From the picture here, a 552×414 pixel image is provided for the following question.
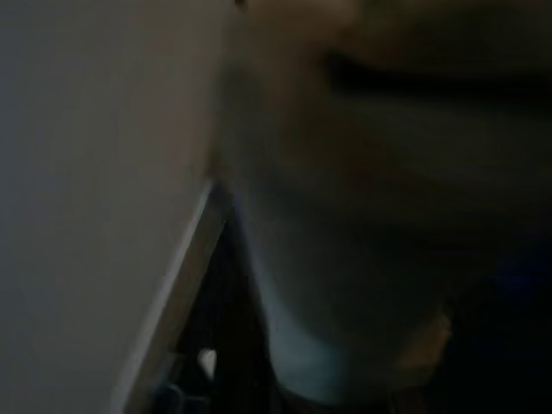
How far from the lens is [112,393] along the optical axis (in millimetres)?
558

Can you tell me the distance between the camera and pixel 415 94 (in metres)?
0.039

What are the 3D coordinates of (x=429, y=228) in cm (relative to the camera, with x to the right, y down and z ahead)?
(1.9, 0.3, 4.4)

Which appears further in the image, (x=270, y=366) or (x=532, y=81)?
(x=270, y=366)

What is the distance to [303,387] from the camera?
0.207ft

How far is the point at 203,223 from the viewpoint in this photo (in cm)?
65.9

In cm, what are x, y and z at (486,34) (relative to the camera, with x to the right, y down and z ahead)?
(2.3, -1.9, 3.8)

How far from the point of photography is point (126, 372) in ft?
1.877

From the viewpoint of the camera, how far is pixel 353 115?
0.041 m

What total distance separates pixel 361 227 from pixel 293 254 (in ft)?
0.039

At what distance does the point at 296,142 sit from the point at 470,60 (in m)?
0.021

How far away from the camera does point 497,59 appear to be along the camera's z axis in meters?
0.039

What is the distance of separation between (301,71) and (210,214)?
0.642 m

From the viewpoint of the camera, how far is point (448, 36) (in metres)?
0.039

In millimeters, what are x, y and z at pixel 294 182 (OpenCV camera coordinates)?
(2, -3, 46)

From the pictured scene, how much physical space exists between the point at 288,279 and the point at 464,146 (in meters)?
0.030

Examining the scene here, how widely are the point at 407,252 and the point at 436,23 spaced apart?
2.7 centimetres

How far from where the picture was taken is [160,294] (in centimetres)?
60.5

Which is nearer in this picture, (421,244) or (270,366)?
(421,244)

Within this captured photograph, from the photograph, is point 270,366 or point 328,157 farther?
point 270,366
